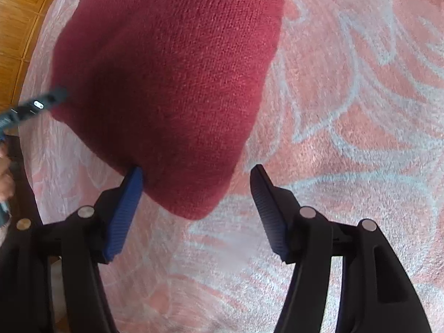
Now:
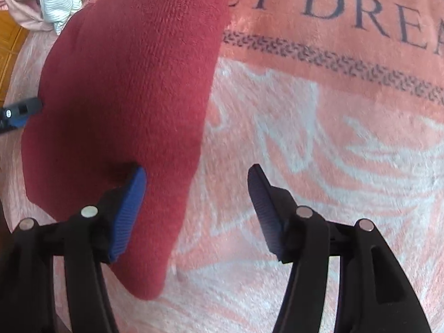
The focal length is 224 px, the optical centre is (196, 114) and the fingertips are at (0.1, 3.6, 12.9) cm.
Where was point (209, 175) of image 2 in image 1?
[290, 70]
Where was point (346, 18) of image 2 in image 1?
out of view
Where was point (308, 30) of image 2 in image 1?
out of view
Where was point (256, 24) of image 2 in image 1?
out of view
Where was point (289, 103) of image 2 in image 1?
[367, 1]
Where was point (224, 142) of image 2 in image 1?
[305, 34]
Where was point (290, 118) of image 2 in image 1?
[371, 13]
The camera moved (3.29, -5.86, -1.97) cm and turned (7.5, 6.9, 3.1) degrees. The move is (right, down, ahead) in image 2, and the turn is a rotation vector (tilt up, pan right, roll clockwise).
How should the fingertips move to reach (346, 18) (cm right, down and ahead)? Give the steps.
In image 1: out of view, so can't triangulate
Depth by eye ≈ 12.8 cm
Right of the camera ≈ 11.2 cm
Down from the camera ≈ -7.2 cm
Offset = (right, down, depth) - fingertips = (11.2, -7.2, 12.8) - (0.1, 3.6, 12.9) = (11.1, -10.8, -0.1) cm
Between the fingers? no
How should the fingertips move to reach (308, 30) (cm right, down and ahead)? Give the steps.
In image 1: out of view, so can't triangulate
Depth by eye ≈ 14.2 cm
Right of the camera ≈ 8.2 cm
Down from the camera ≈ -6.2 cm
Offset = (right, down, depth) - fingertips = (8.2, -6.2, 14.2) - (0.1, 3.6, 12.9) = (8.1, -9.8, 1.3) cm
Between the fingers? no
